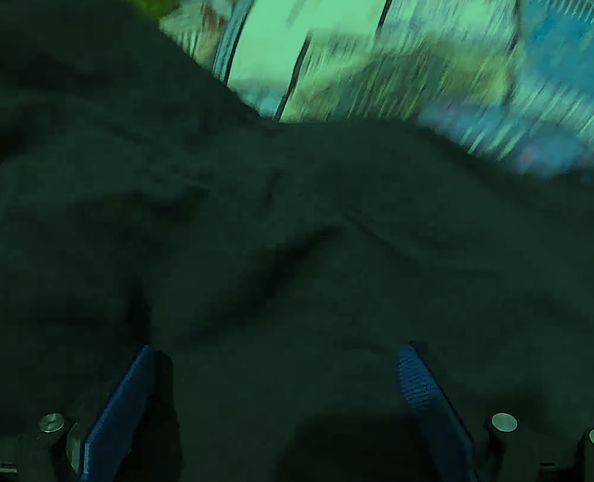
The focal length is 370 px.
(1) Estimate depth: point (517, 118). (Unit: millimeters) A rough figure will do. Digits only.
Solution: 219
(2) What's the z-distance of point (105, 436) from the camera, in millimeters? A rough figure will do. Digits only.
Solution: 67
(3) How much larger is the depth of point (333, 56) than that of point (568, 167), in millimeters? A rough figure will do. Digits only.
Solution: 177
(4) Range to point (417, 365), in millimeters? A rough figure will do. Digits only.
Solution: 99
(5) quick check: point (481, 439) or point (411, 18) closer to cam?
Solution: point (481, 439)
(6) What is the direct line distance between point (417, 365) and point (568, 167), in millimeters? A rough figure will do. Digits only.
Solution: 196
